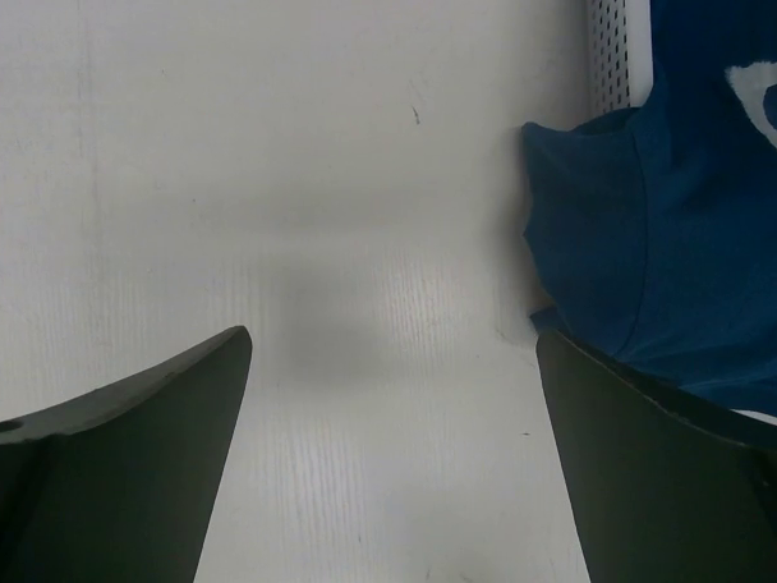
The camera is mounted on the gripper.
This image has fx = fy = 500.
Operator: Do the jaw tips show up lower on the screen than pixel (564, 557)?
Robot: no
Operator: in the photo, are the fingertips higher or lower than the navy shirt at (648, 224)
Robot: lower
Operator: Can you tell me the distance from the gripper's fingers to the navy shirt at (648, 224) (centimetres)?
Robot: around 17.6 centimetres
